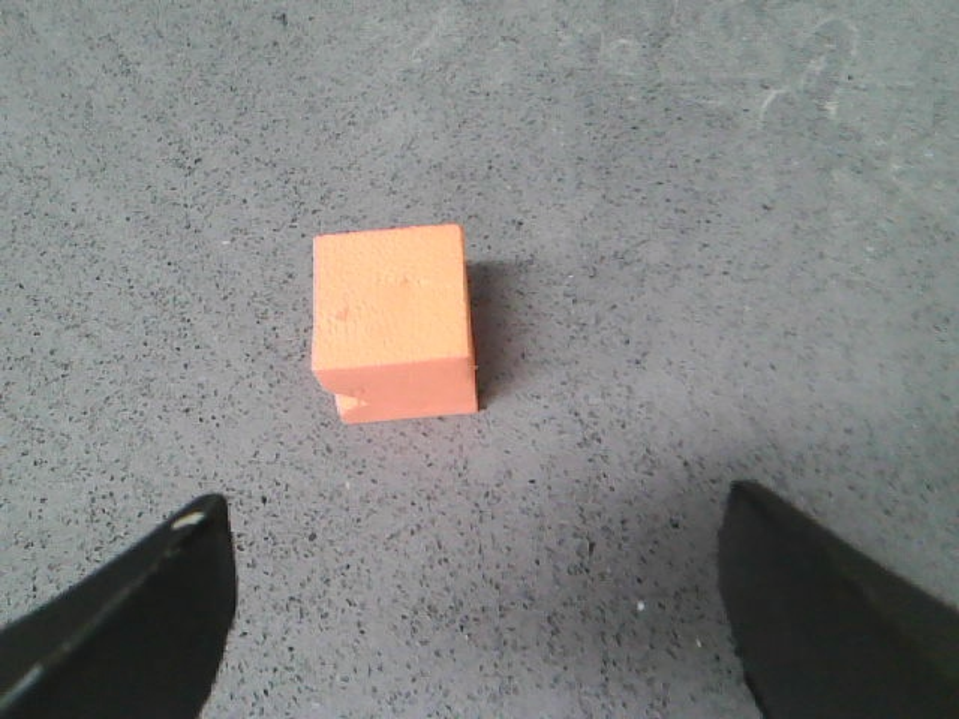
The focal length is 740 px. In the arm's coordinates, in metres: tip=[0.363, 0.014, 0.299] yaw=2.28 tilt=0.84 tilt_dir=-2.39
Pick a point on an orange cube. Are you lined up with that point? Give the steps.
Orange cube: pixel (393, 318)
Going straight down, the gripper lands at: (522, 653)
Error right in the picture ≈ -0.041 m
Error up in the picture ≈ 0.112 m
Picture right, in the arm's axes = (cos(yaw), sin(yaw)) = (cos(2.28), sin(2.28)) = (-0.651, 0.759)
Picture up, in the arm's axes = (-sin(yaw), cos(yaw)) = (-0.759, -0.651)
Move = error right · picture right + error up · picture up = -0.041 · (-0.651, 0.759) + 0.112 · (-0.759, -0.651) = (-0.058, -0.104) m
Target = tip + move = (0.363, 0.014) + (-0.058, -0.104) = (0.305, -0.090) m
Length of the move = √((-0.058)² + (-0.104)²) = 0.119 m
Lined up (within 0.02 m)? 0.119 ≥ 0.02, so no
